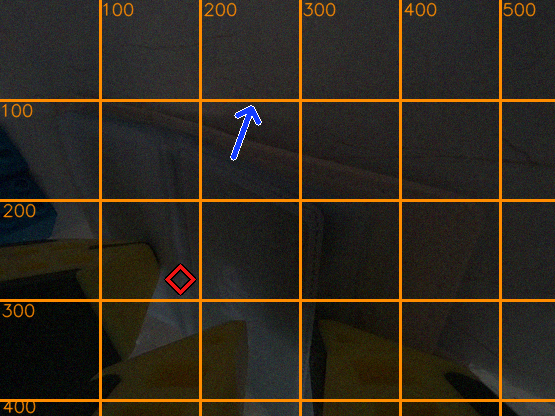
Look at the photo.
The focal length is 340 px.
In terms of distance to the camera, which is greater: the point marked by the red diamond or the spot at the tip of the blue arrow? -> That would be the point marked by the red diamond.
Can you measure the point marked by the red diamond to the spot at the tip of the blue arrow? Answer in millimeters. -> Around 80 millimeters.
